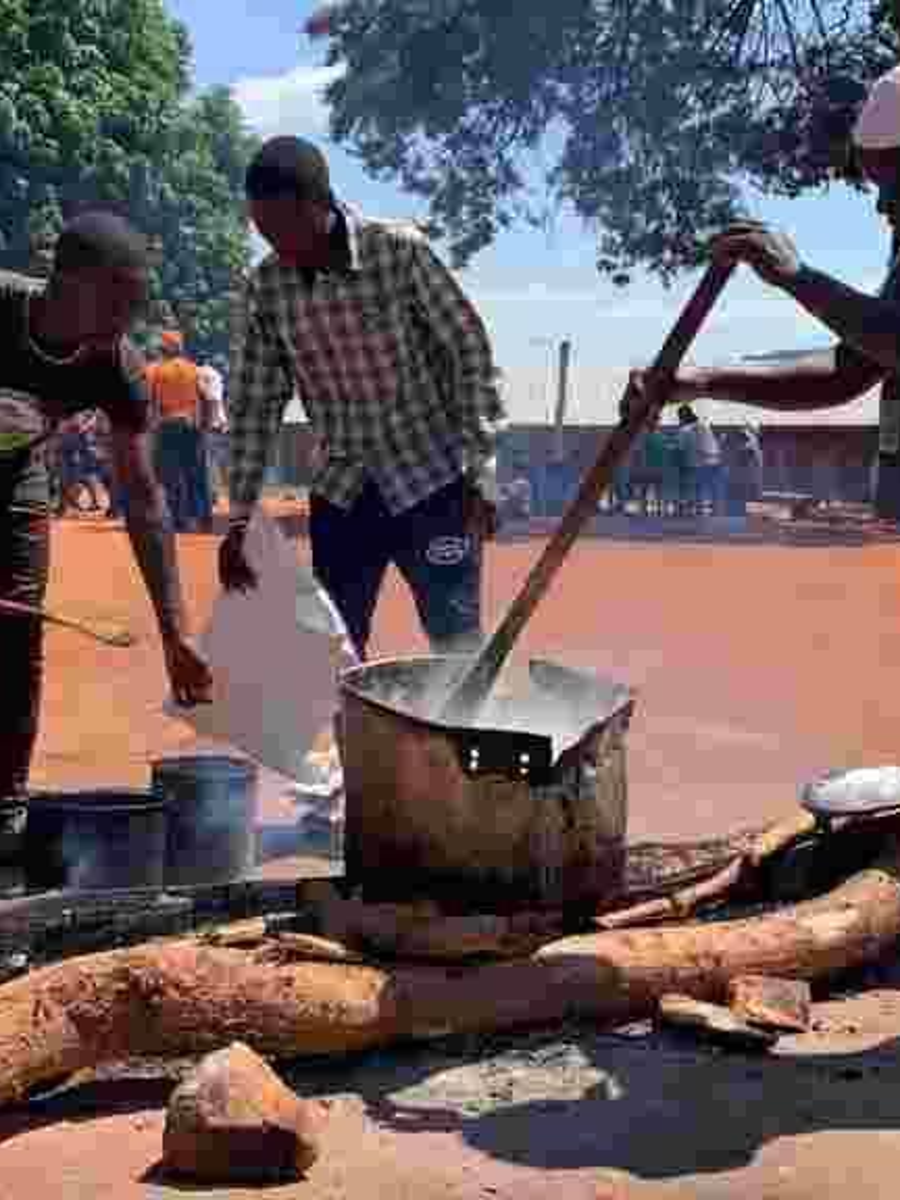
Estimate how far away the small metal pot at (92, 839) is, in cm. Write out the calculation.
Edge pixels: (20, 841), (166, 841)
True size ≈ 34.0 cm
Size in pixels = 166 - 20 = 146 px
Focal length ≈ 1720 px
Depth = focal length × true size / size in pixels = 1720 × 34.0 / 146 = 400.5 cm
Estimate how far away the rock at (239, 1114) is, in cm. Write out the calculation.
Edge pixels: (164, 1116), (315, 1116)
True size ≈ 23.9 cm
Size in pixels = 315 - 164 = 151 px
Depth = focal length × true size / size in pixels = 1720 × 23.9 / 151 = 272.2 cm
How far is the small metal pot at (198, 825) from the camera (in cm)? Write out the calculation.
Edge pixels: (205, 750), (205, 884)
True size ≈ 33.9 cm
Size in pixels = 884 - 750 = 134 px
Depth = focal length × true size / size in pixels = 1720 × 33.9 / 134 = 435.1 cm
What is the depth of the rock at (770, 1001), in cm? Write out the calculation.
Edge pixels: (727, 1005), (811, 1005)
True size ≈ 16.7 cm
Size in pixels = 811 - 727 = 84 px
Depth = focal length × true size / size in pixels = 1720 × 16.7 / 84 = 342.0 cm
